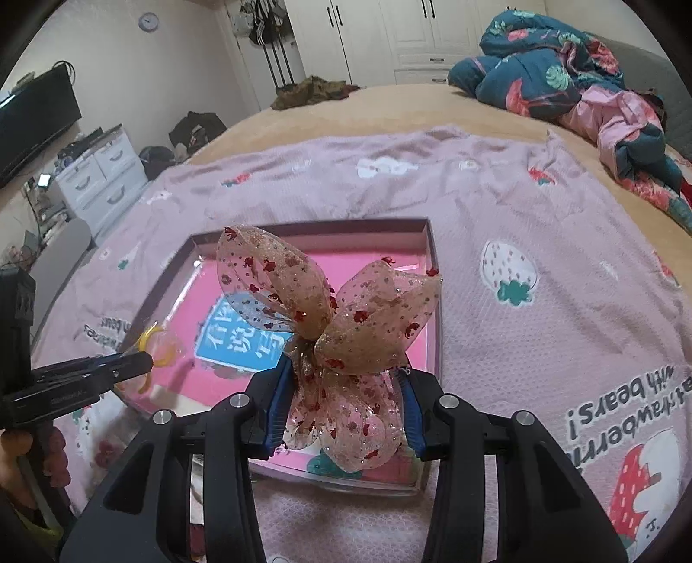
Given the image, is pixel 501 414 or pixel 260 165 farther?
pixel 260 165

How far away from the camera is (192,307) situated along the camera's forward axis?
278mm

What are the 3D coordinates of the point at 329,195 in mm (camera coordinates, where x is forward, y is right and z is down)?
(355, -20, -123)

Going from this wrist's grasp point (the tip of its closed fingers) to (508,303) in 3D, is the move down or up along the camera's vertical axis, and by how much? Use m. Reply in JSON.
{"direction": "up", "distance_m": 0.020}

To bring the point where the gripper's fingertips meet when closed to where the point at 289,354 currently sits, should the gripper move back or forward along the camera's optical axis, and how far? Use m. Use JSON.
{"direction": "back", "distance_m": 0.021}

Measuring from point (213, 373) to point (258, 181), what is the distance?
14.05 inches

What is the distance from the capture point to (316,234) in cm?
28.1

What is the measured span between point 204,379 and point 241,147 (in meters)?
0.78

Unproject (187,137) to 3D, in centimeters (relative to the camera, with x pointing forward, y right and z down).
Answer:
(166.4, -128.5, -121.2)

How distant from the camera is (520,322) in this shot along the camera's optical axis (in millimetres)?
181

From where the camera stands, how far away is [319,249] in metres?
0.29

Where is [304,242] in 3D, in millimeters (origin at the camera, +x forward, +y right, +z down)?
(290, -44, -47)

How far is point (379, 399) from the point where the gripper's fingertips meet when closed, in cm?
3.2

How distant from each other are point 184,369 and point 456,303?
0.869ft

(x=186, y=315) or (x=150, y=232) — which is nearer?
(x=186, y=315)

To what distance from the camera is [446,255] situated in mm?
245

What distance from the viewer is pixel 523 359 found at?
0.16m

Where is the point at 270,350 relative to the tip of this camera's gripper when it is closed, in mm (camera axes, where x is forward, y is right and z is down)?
(92, -66, 21)

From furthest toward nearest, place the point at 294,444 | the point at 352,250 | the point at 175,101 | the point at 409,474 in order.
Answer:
the point at 175,101
the point at 352,250
the point at 409,474
the point at 294,444

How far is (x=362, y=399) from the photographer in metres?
0.10

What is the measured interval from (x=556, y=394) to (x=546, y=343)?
4.4 centimetres

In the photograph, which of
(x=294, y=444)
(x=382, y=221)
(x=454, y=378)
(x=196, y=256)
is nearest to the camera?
(x=294, y=444)

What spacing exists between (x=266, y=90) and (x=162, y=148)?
1856 millimetres

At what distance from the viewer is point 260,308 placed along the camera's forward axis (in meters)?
0.11

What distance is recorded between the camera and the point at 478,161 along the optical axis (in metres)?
0.37

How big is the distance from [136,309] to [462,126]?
78.1 centimetres

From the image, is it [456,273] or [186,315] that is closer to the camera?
[456,273]
